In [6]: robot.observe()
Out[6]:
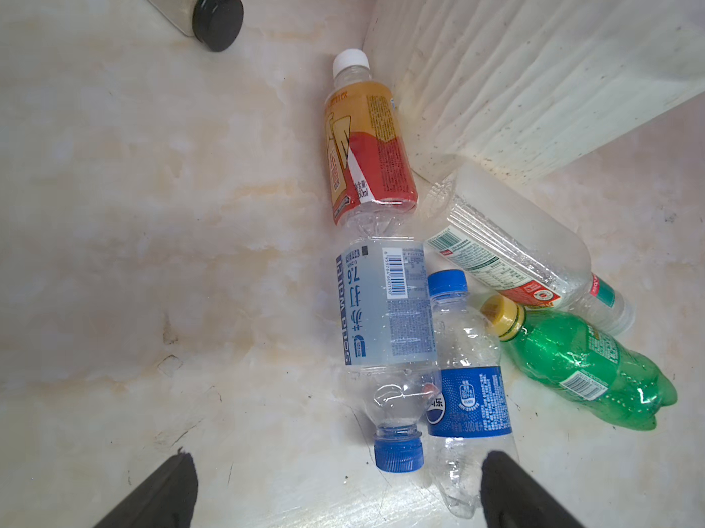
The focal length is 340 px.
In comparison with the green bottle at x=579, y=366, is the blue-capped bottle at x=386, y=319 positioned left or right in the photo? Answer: left
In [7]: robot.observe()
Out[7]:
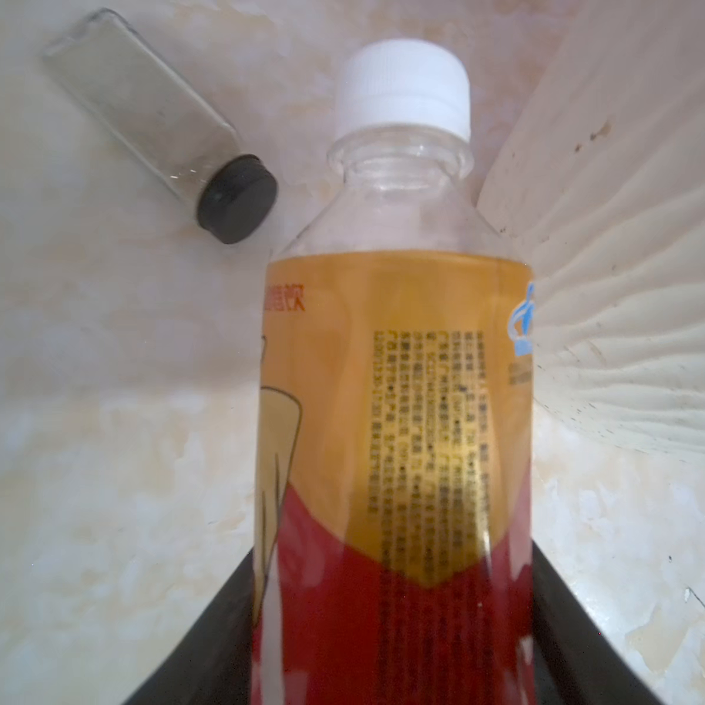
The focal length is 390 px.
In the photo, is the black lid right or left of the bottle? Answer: left
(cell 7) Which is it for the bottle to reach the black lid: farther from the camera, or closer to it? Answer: farther
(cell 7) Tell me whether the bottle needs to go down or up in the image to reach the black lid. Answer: up
